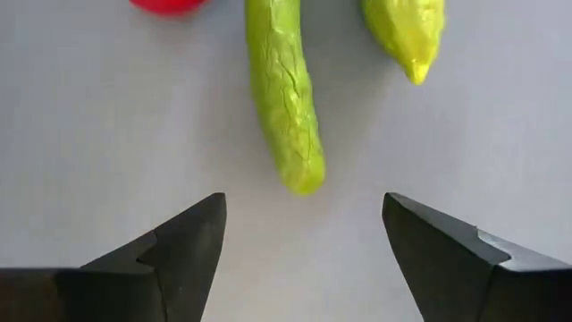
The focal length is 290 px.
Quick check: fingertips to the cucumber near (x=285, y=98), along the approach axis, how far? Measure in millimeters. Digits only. 85
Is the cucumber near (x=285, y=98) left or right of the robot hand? left
